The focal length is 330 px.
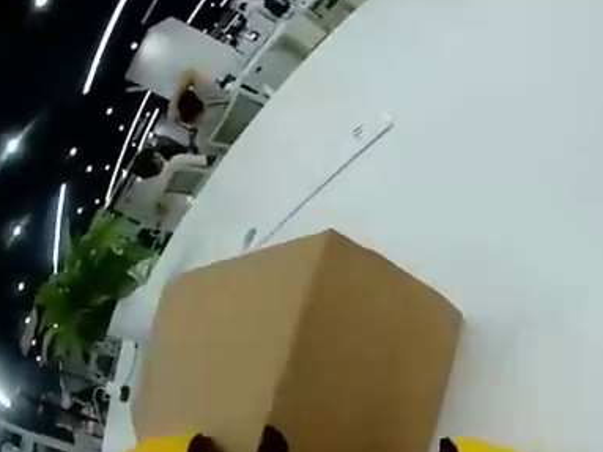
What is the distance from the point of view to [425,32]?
34.0 centimetres

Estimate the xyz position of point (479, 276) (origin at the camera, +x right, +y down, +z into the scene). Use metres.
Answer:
(0.092, 0.023, 0.153)

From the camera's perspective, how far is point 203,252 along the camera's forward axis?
0.675 meters

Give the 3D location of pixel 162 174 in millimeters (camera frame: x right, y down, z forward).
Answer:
(-1035, -427, 2342)

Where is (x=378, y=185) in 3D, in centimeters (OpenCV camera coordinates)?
(6.3, -3.5, 27.0)

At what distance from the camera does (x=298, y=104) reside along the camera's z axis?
613 mm

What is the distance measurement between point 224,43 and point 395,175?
5.560 metres

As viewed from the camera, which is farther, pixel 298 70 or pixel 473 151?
pixel 298 70

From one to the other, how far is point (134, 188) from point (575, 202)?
6366mm

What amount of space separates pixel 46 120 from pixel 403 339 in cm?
479.6

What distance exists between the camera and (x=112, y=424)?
0.992 meters

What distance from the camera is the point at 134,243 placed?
687 millimetres

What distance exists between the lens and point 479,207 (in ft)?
0.572

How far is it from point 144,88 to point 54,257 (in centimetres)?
307.6

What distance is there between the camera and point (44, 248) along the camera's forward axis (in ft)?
13.163

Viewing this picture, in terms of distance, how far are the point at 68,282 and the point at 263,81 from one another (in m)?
2.603

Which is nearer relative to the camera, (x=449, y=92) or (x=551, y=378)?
(x=551, y=378)

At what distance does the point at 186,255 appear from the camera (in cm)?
83.6

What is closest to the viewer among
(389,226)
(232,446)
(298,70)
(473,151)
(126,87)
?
(232,446)

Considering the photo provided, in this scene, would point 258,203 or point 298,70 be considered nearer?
point 258,203

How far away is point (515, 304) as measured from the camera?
0.129m

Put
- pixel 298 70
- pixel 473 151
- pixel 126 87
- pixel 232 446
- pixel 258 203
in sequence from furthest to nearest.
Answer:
1. pixel 126 87
2. pixel 298 70
3. pixel 258 203
4. pixel 473 151
5. pixel 232 446

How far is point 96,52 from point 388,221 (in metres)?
4.519
